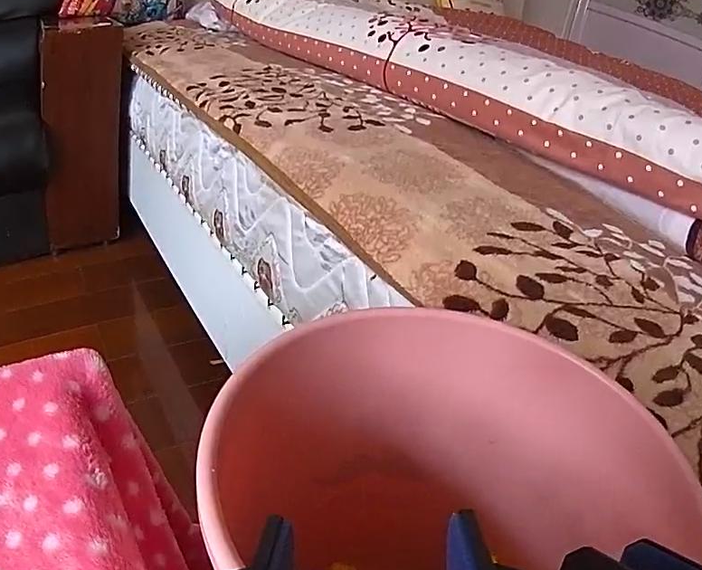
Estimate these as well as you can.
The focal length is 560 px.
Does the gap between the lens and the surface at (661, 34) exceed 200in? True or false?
false
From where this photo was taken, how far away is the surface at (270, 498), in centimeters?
The camera is 25.4cm from the surface at (270, 498).
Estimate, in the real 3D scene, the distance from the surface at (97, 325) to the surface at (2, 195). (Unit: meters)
That's roughly 0.390m.
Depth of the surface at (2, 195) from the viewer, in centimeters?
That's 105.6cm.
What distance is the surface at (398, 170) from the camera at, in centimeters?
It's about 55.1cm away.
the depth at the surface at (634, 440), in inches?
I'd say 10.0in.
